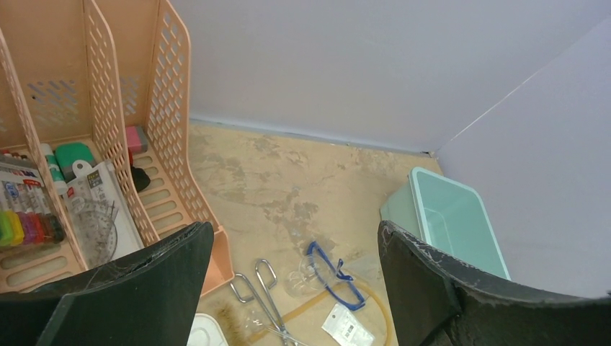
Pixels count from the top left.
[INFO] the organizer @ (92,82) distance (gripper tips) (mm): 407
